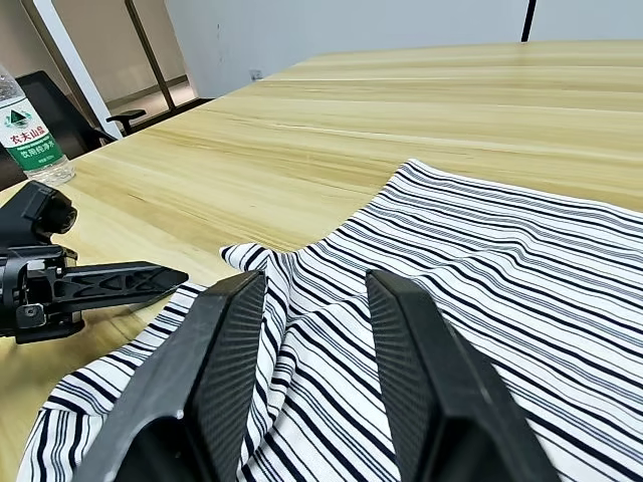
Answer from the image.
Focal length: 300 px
depth reading for the point at <591, 235>	224 millimetres
distance camera to the point at <65, 211>	244 millimetres
the point at <193, 216> observed depth	352 millimetres
line length the point at <547, 198> to the point at <625, 387>	171 millimetres
